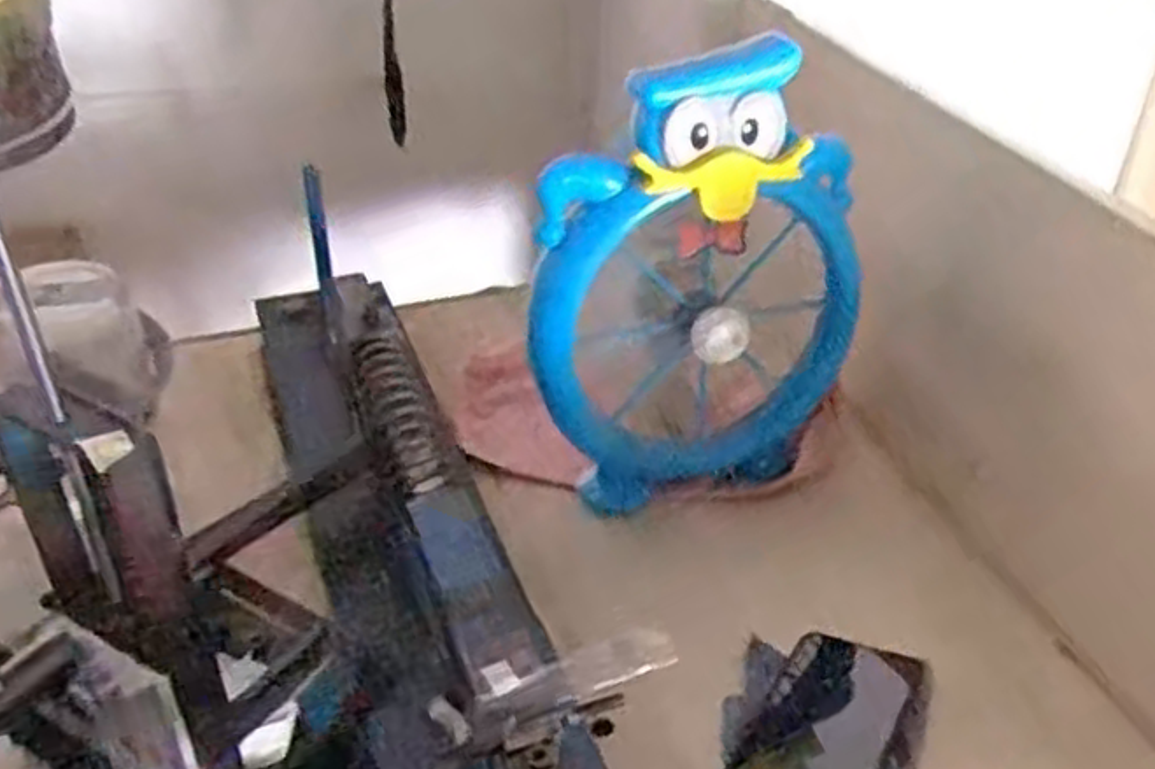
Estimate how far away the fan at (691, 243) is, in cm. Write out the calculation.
Opposite edges: (694, 56), (691, 485)
Physical size ≈ 28.4 cm
Size in the image = sqrt((694 - 691)^2 + (485 - 56)^2) = 429 px
Focal length ≈ 1080 px
Depth = focal length * physical size / size in the image = 1080 * 28.4 / 429 = 71.5 cm
